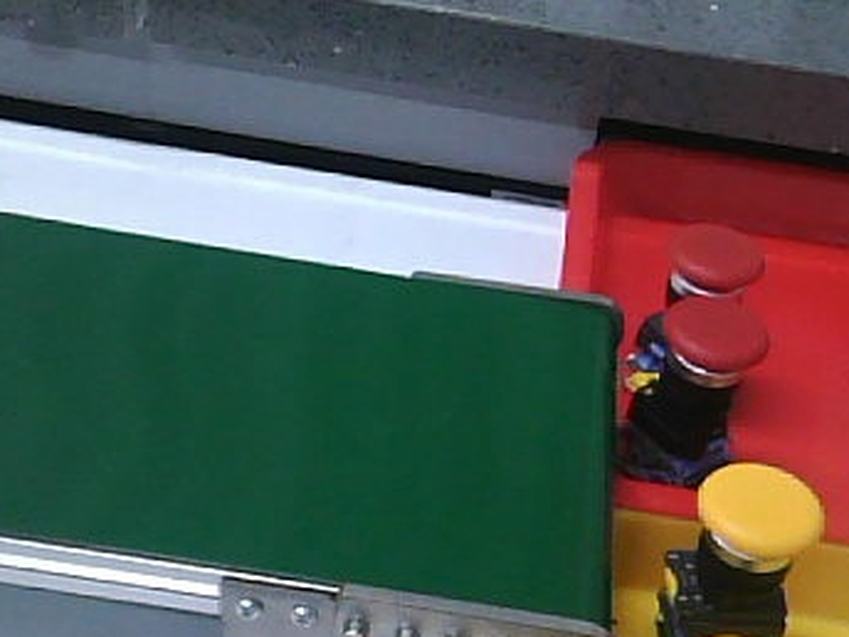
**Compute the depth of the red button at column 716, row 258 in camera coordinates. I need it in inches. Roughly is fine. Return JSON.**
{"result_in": 18}

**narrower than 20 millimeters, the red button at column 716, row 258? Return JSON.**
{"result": false}

